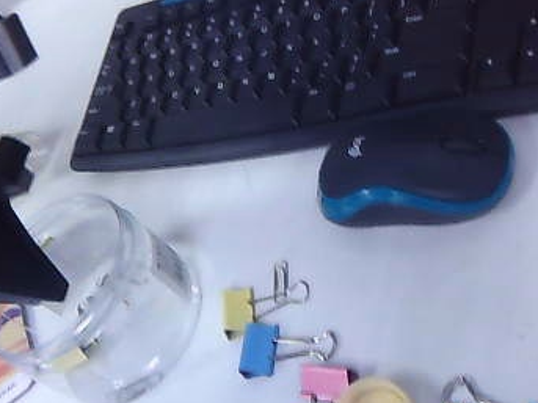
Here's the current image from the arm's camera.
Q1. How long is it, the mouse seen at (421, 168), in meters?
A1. 0.093 meters.

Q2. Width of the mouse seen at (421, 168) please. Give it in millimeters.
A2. It measures about 50 millimeters.

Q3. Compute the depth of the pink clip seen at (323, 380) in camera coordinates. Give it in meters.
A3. That's 0.321 meters.

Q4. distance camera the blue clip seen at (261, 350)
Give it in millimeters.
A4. About 350 millimeters from the camera.

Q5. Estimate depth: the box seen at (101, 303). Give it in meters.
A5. That's 0.350 meters.

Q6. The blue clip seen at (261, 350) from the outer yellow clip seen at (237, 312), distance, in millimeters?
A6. Best guess: 29 millimeters.

